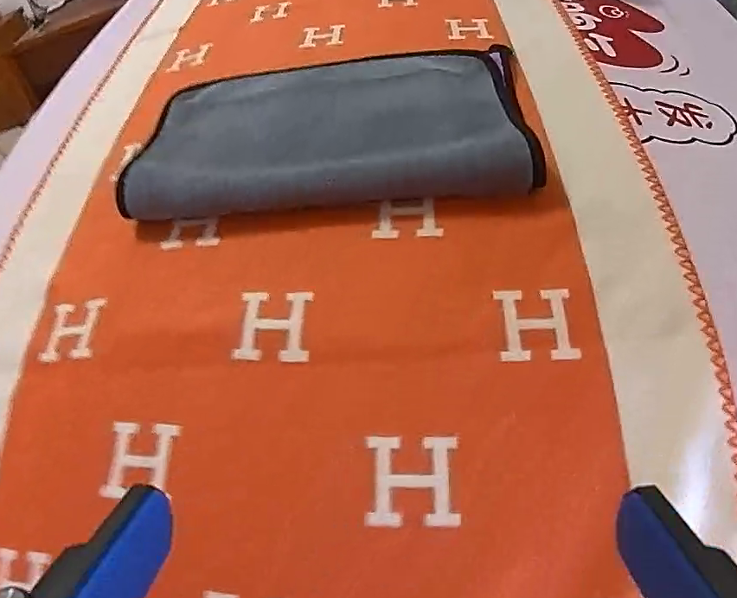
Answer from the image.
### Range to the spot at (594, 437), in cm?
24.0 cm

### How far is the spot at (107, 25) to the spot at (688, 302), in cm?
81.3 cm

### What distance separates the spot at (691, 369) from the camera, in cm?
25.2 cm

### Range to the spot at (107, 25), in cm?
65.3 cm

